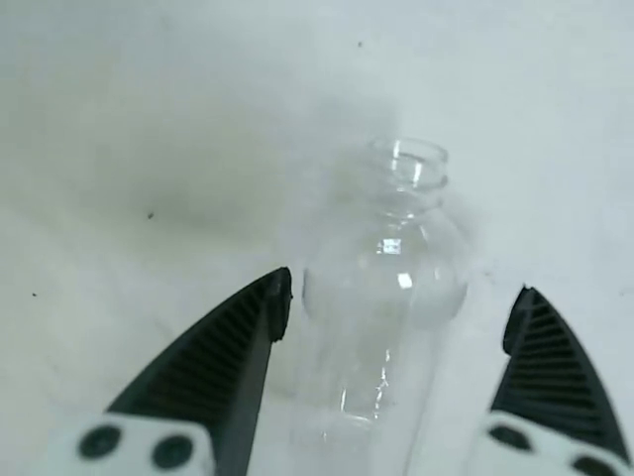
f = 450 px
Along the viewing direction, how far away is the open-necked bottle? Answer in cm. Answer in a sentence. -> The range from the camera to the open-necked bottle is 14.7 centimetres.
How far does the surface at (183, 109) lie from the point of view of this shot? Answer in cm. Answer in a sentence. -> The scene depth at the surface at (183, 109) is 12.9 centimetres.
